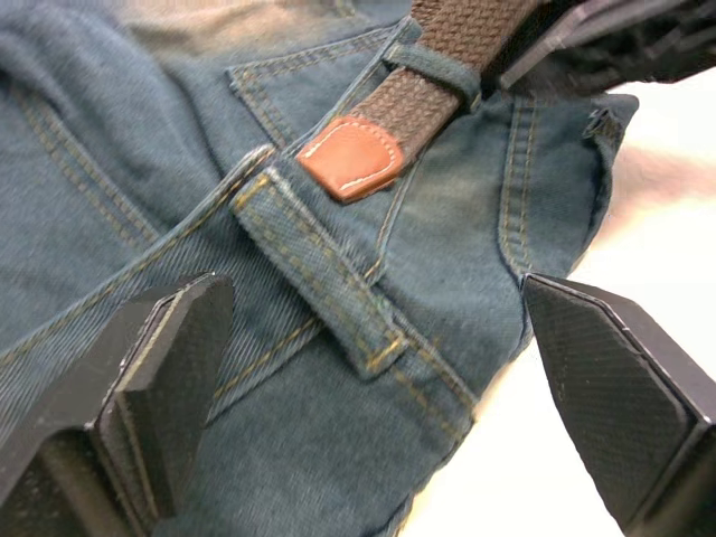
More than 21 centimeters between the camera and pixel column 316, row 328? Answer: no
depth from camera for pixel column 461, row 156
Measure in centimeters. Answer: approx. 16.3 centimeters
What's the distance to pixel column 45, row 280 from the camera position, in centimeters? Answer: approx. 10.5 centimeters
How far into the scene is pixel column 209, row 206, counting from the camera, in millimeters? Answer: approx. 109 millimeters
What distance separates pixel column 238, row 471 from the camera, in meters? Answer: approx. 0.102 meters
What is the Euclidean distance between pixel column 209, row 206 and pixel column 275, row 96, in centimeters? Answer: approx. 6.0 centimeters
